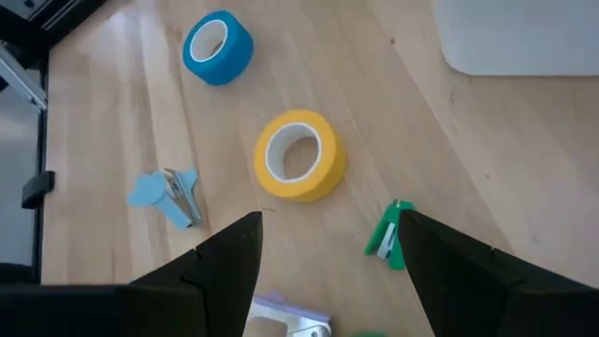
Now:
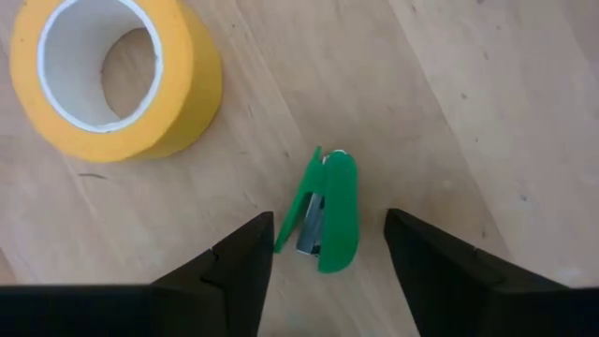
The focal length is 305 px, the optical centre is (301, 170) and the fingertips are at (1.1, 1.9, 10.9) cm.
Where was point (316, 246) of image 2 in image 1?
[389, 254]
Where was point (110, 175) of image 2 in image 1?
[279, 210]
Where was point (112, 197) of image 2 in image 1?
[278, 222]
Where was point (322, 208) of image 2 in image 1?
[394, 232]
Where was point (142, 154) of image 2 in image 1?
[303, 196]
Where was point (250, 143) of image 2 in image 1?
[358, 197]
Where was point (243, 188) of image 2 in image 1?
[352, 221]
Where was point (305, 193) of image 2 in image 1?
[385, 222]
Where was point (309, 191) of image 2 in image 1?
[388, 221]
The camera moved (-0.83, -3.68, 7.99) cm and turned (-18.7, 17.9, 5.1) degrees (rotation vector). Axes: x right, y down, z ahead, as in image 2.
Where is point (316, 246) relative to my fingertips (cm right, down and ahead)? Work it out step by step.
Same point in image 1: (389, 254)
Lens distortion: small
Without the rotation = (389, 254) rotated by (18.7, -17.9, -5.1) degrees = (292, 147)
Parallax in y = 147 - 246 = -99 px
Pixels from centre = 147 - 170 = -23 px
Depth = (focal length * move down - pixels from centre * move ahead) / parallax = (305 * (-3.68) - (-23) * 7.99) / (-99) = (-1122.4 - (-183.77)) / (-99) = -938.63 / (-99) = 9.5 cm
Right of the camera = (x - centre x) * depth / focal length = (316 - 301) * 9.5 / 305 = 0.5 cm
Down from the camera = (y - centre y) * depth / focal length = (246 - 170) * 9.5 / 305 = 2.4 cm
From the fingertips = (right, down, depth) - fingertips = (0.5, 2.4, 9.5) - (1.1, 1.9, 10.9) = (-0.6, 0.5, -1.4) cm
Between the fingers? yes
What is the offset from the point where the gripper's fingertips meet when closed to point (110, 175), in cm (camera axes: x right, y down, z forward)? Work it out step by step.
Same point in image 1: (279, 210)
Lens distortion: small
Without the rotation = (279, 210) rotated by (18.7, -17.9, -5.1) degrees = (175, 115)
Parallax in x = 175 - 110 = 65 px
Pixels from centre = 175 - 301 = -126 px
Depth = (focal length * move right - pixels from centre * move ahead) / parallax = (305 * (-0.83) - (-126) * 7.99) / 65 = (-253.15 - (-1006.74)) / 65 = 753.59 / 65 = 11.6 cm
Right of the camera = (x - centre x) * depth / focal length = (110 - 301) * 11.6 / 305 = -7.3 cm
Down from the camera = (y - centre y) * depth / focal length = (175 - 170) * 11.6 / 305 = 0.2 cm
From the fingertips = (right, down, depth) - fingertips = (-7.3, 0.2, 11.6) - (1.1, 1.9, 10.9) = (-8.4, -1.7, 0.7) cm
Between the fingers? no
